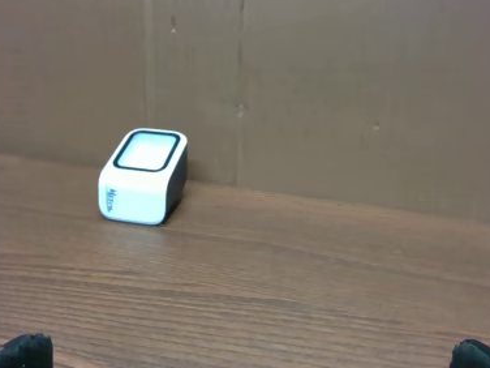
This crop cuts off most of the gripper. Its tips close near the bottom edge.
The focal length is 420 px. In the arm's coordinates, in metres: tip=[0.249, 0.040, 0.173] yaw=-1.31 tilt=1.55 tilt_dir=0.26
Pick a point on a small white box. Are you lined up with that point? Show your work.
Small white box: pixel (142, 178)
Where the gripper would land if it went straight down: below the picture
Offset right in the picture: about -0.129 m
Offset up in the picture: about 0.409 m
Picture right, in the arm's axes = (cos(yaw), sin(yaw)) = (cos(-1.31), sin(-1.31)) = (0.258, -0.966)
Picture up, in the arm's axes = (-sin(yaw), cos(yaw)) = (0.966, 0.258)
Move = offset right * picture right + offset up * picture up = -0.129 * (0.258, -0.966) + 0.409 * (0.966, 0.258) = (0.362, 0.230) m
Target = tip + move = (0.249, 0.040) + (0.362, 0.230) = (0.611, 0.270) m
Length of the move = sqrt(0.362^2 + 0.230^2) = 0.429 m
Lined up (within 0.02 m)? 0.429 >= 0.02, so no
